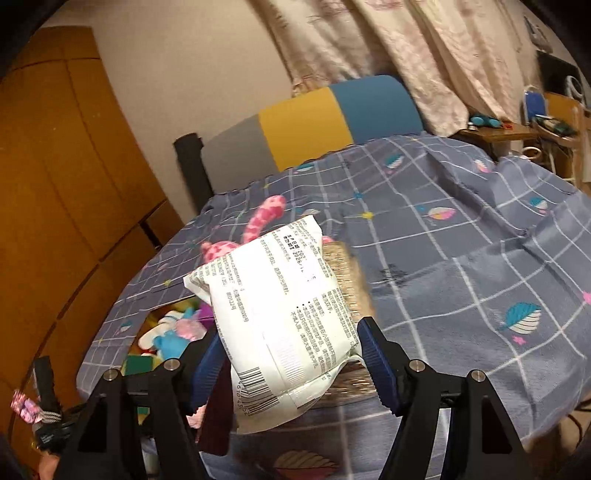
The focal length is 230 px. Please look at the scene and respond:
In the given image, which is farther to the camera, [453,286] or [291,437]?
[453,286]

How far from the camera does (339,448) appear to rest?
16.3 centimetres

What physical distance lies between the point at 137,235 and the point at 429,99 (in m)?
1.705

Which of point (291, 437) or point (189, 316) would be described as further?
point (189, 316)

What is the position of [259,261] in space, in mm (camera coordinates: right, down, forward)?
(-16, 2, 109)

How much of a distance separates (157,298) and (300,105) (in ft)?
3.239

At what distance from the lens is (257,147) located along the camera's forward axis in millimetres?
986

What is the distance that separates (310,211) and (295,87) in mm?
852

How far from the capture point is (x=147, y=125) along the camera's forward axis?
109.2 cm

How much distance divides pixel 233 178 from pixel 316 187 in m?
0.530

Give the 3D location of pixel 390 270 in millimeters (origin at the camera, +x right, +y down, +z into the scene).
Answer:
(153, 20, 337)

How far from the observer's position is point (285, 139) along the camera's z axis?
94.6 cm

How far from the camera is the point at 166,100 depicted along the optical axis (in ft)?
3.300

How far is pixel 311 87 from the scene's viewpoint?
37.63 inches

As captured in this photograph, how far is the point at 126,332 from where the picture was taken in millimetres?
511

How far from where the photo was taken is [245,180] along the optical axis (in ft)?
3.491

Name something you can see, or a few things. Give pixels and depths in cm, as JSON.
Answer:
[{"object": "white packet", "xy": [281, 318], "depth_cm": 9.8}]

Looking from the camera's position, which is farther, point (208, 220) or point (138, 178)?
point (138, 178)
